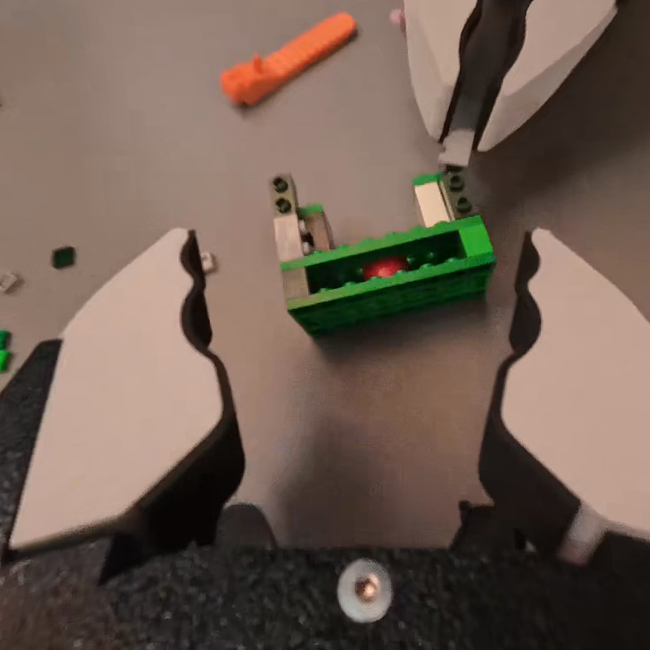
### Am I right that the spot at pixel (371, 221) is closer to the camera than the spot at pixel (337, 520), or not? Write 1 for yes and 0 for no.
0

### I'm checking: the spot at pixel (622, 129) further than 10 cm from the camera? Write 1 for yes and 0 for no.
1

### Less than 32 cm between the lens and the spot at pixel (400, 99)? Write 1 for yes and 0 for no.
1

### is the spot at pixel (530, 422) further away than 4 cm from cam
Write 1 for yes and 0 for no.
1

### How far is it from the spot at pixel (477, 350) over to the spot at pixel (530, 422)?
9.1 cm.

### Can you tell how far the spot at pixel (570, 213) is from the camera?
16.7 cm.

